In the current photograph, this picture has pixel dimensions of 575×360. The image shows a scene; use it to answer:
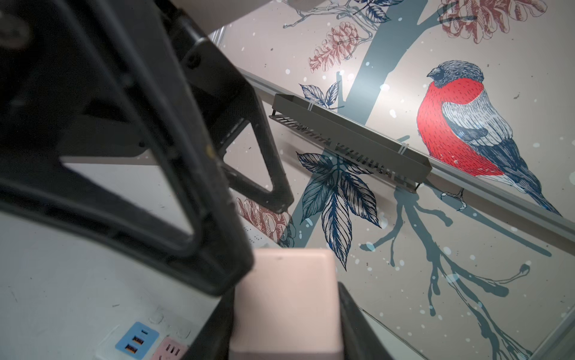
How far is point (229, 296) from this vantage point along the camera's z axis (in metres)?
0.08

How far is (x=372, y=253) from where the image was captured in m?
0.60

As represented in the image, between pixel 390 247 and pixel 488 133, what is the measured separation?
359mm

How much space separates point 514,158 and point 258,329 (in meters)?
0.68

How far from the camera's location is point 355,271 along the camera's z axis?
613 mm

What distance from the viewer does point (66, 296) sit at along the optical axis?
0.907 ft

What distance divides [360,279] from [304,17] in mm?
799

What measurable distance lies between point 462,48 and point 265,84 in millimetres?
543

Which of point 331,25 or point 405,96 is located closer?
point 405,96

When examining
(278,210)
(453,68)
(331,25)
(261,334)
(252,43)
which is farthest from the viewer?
(252,43)

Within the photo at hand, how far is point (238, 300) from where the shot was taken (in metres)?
0.08

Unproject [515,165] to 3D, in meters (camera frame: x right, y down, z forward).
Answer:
(0.538, -0.025, 0.472)

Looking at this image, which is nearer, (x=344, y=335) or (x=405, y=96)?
(x=344, y=335)

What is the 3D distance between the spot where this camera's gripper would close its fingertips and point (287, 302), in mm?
21

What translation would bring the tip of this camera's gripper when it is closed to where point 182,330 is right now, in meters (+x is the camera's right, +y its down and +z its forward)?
(-0.143, 0.148, 0.185)

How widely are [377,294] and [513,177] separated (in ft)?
1.42

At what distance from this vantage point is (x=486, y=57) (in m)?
0.49

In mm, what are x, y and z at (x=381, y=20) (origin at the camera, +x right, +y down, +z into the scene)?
(275, -425, 586)

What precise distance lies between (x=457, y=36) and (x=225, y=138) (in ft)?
2.26

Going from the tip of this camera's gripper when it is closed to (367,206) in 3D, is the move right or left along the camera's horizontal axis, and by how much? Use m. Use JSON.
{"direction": "right", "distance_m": 0.241}

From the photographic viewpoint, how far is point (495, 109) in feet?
1.60

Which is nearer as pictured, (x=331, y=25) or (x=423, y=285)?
(x=423, y=285)

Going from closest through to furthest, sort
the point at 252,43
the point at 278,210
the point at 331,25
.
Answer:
the point at 278,210 < the point at 331,25 < the point at 252,43

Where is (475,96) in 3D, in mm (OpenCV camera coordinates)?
(471, -188, 504)

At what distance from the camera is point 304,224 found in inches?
26.53

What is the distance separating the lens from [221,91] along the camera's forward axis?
12.2cm

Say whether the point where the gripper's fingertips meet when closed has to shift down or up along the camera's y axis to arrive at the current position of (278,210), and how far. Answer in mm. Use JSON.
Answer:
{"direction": "up", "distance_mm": 30}
